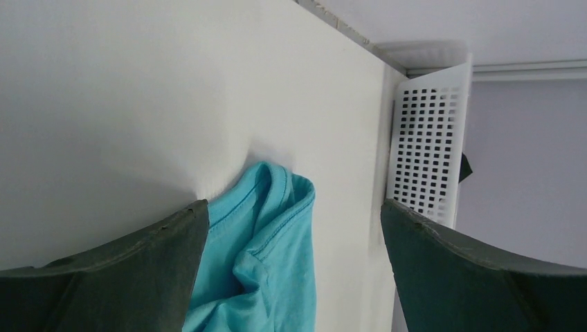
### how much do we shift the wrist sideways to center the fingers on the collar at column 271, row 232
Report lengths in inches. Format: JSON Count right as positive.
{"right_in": -0.5}

